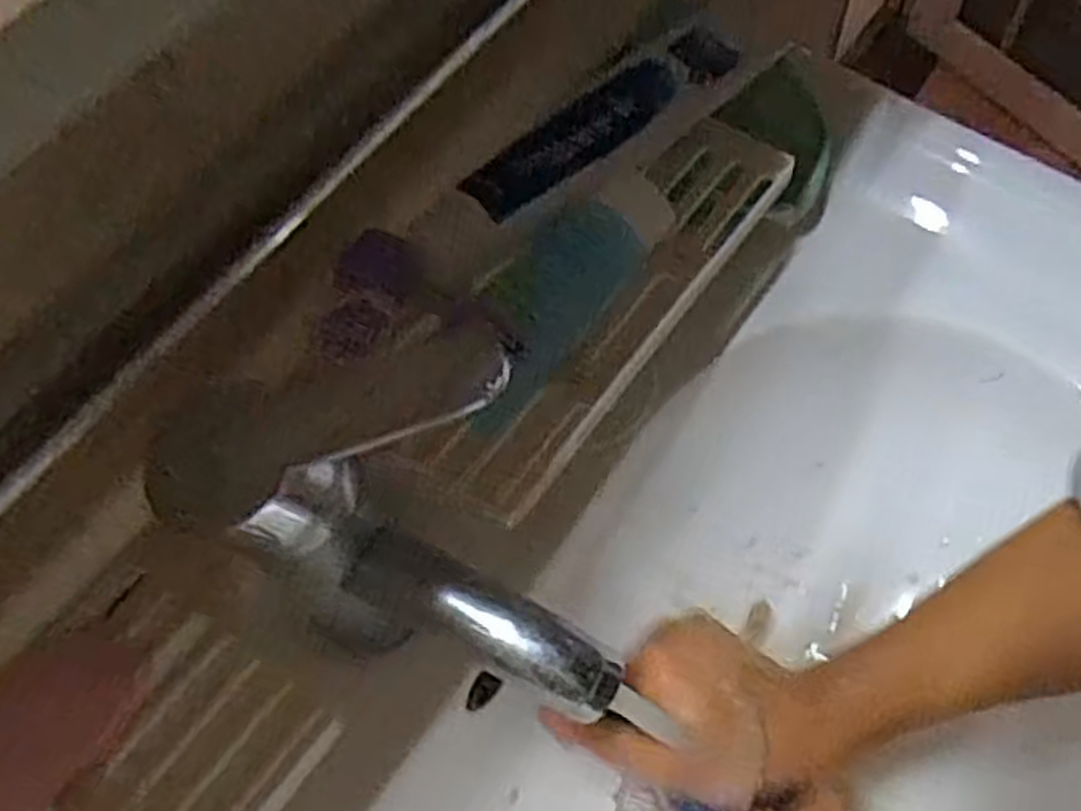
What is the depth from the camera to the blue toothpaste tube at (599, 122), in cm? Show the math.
Opposite edges: (473, 203), (720, 34)
True size parallel to the image plane ≈ 13.2 cm
Size in the image = √((720 − 473)² + (203 − 34)²) = 299 px
Focal length ≈ 920 px
Depth = focal length × true size / size in the image = 920 × 13.2 / 299 = 40.6 cm
